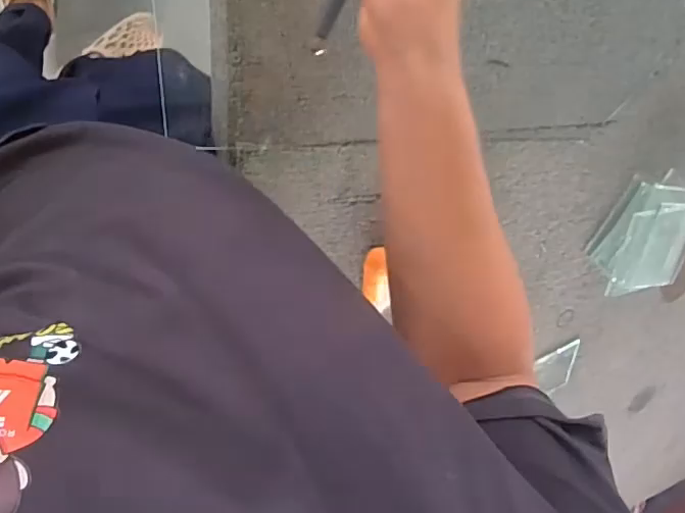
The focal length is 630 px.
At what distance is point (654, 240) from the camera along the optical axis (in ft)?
2.211

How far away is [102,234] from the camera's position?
0.303 meters

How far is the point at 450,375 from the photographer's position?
0.399 m

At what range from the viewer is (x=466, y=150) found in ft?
1.164

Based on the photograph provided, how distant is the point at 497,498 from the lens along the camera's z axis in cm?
25.1

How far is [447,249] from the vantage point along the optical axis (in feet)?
1.202

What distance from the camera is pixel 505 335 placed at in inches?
15.53

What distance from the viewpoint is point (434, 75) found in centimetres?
33.1

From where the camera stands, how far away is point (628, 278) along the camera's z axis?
70.2 cm
